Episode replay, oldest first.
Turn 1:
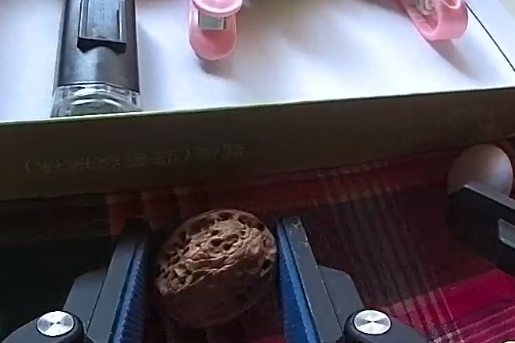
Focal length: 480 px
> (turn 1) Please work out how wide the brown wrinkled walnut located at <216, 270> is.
3 centimetres.
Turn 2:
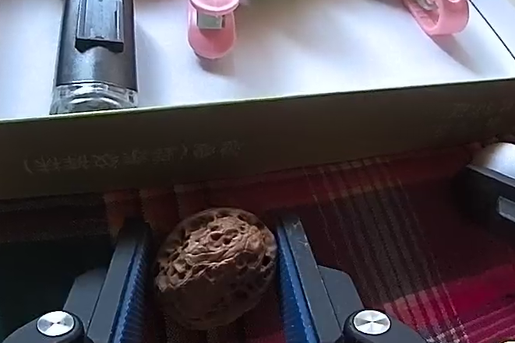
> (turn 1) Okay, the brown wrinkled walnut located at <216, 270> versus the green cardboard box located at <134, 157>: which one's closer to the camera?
The brown wrinkled walnut.
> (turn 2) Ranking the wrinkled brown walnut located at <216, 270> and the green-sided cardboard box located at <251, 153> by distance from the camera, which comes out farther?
The green-sided cardboard box.
